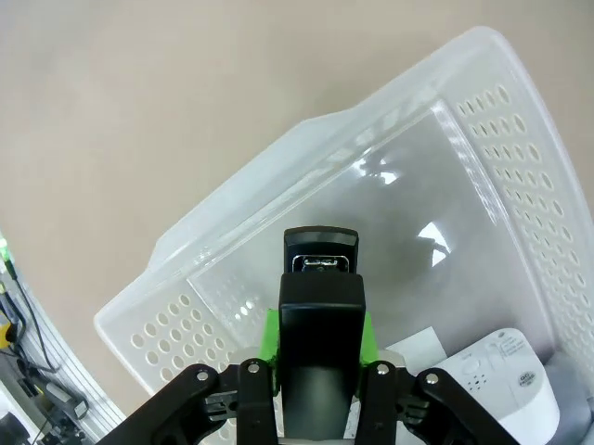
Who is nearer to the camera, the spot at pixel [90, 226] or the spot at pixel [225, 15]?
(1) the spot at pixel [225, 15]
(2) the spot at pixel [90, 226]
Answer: 1
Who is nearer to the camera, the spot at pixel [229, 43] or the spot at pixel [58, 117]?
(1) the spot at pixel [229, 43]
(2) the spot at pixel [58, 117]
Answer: 1
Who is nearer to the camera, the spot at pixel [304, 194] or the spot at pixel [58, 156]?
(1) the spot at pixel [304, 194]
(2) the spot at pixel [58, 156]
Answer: 1
